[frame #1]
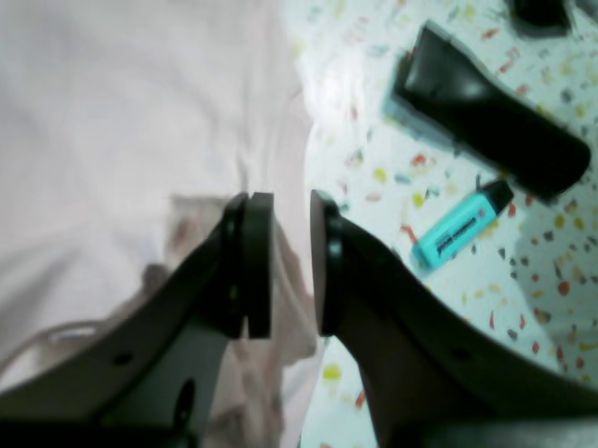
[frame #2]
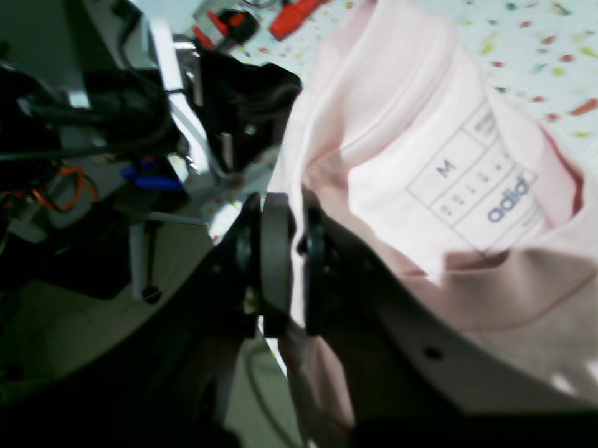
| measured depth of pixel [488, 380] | 5.1 centimeters |
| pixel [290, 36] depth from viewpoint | 49.8 centimeters |
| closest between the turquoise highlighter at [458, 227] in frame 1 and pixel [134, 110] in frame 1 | pixel [134, 110] in frame 1 |
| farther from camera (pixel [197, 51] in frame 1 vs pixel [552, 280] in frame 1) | pixel [552, 280] in frame 1 |
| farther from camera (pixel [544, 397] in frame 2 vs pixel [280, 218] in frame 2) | pixel [280, 218] in frame 2 |
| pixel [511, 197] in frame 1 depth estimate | 29.2 centimeters |
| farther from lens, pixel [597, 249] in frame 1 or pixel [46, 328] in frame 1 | pixel [597, 249] in frame 1 |
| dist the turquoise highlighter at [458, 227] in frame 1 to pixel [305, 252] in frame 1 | 12.6 centimeters |
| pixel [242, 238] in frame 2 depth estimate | 9.0 centimeters |
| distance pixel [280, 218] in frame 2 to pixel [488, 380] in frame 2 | 5.9 centimeters |
